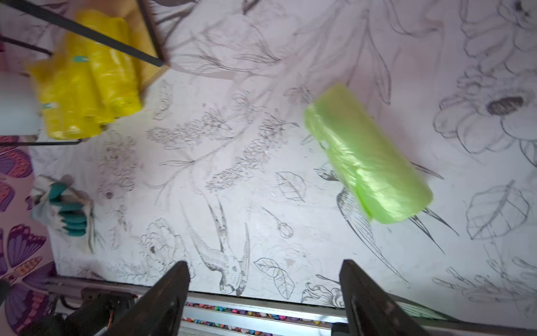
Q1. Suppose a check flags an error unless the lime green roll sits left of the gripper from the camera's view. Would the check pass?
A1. no

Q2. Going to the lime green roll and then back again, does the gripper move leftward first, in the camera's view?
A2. no

